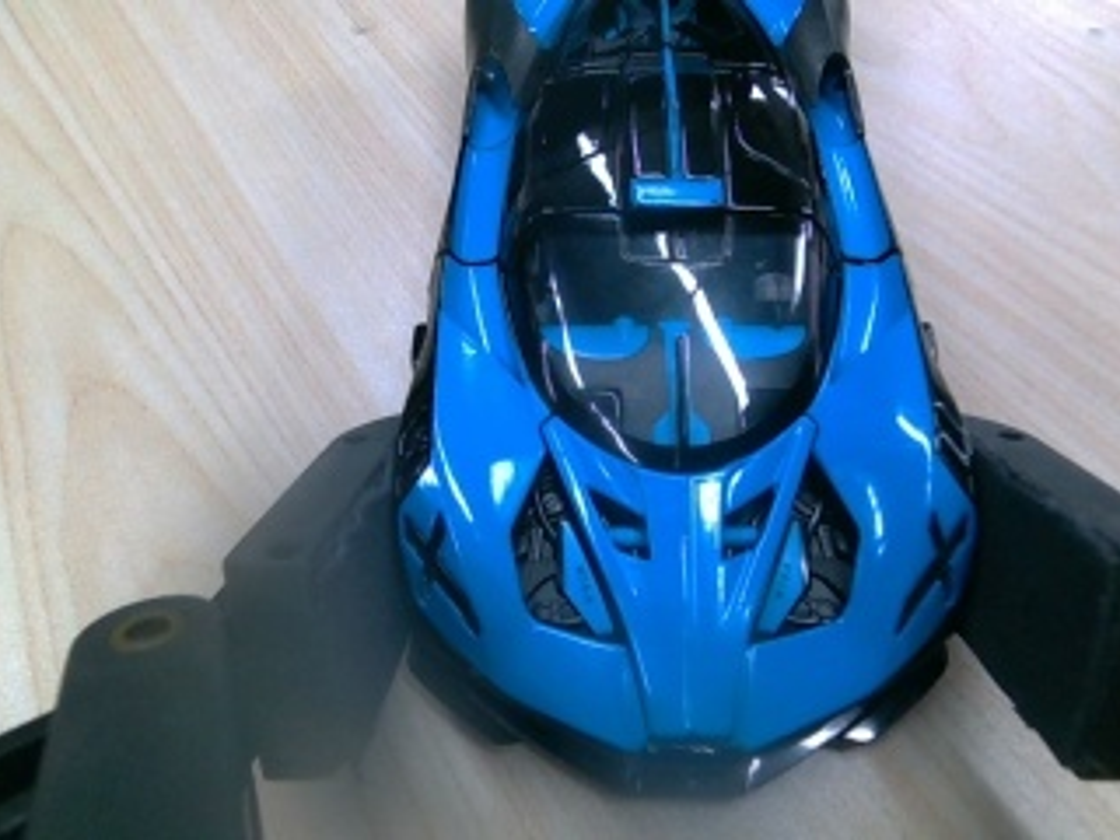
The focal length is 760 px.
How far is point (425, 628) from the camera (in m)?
0.077
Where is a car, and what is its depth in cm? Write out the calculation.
Pixel: (684, 509)
Edges: (407, 397), (950, 397)
Span in the image = 950 - 407 = 543 px
Physical span ~ 5.8 cm
Distance = focal length * physical span / span in the image = 760 * 5.8 / 543 = 8.1 cm
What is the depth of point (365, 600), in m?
0.072
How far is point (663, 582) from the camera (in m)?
0.082
